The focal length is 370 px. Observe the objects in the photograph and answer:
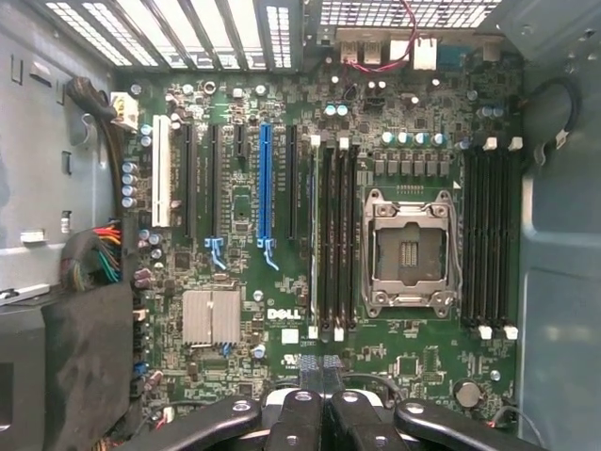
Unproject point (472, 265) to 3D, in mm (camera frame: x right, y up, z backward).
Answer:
(140, -33, -300)

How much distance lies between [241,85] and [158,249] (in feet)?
0.49

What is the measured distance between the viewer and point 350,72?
29.9 cm

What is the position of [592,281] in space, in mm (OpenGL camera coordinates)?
(183, -35, -230)

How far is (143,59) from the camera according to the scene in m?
0.28

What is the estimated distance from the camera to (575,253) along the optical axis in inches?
9.63

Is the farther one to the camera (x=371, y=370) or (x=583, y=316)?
(x=371, y=370)

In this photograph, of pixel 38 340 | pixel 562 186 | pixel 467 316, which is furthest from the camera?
pixel 467 316

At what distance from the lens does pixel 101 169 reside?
11.08 inches

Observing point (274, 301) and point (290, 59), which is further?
point (274, 301)

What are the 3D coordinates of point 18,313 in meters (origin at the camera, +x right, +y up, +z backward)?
(-0.135, -0.042, -0.174)

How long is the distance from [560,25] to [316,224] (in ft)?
0.65

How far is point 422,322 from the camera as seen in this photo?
11.93 inches

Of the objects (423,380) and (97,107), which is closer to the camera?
(97,107)

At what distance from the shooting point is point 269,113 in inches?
11.86

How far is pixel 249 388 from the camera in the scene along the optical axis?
11.86 inches

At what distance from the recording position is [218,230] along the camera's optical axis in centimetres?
29.6

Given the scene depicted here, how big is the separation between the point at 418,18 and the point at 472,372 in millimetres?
276

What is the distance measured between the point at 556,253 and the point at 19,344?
331mm

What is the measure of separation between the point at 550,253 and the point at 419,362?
0.426ft

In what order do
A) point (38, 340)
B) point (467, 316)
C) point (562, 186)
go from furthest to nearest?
point (467, 316) → point (562, 186) → point (38, 340)

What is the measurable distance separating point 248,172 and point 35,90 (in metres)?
0.15

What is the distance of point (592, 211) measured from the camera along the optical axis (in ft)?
0.77
